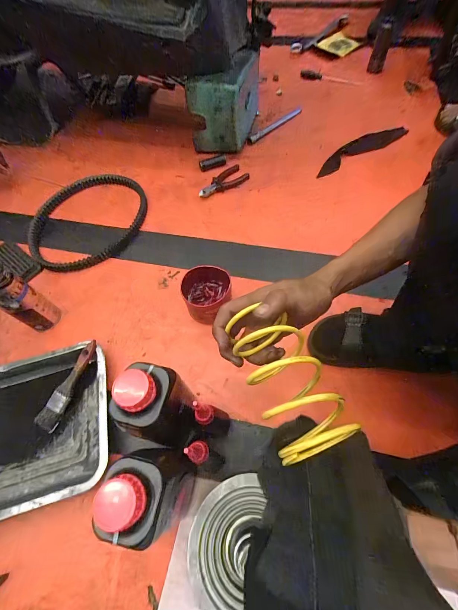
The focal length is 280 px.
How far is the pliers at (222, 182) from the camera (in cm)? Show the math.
Opposite edges: (202, 198), (246, 172)
Real size across the line of sight ≈ 14.3 cm
Size in the image = sqrt((246 - 202)^2 + (198 - 172)^2) = 51 px
Depth = focal length * real size / size in the image = 280 * 14.3 / 51 = 78.5 cm
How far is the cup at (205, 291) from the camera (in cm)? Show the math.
Opposite edges: (205, 265), (206, 325)
Real size across the line of sight ≈ 12.4 cm
Size in the image = sqrt((206 - 205)^2 + (325 - 265)^2) = 60 px
Depth = focal length * real size / size in the image = 280 * 12.4 / 60 = 57.9 cm
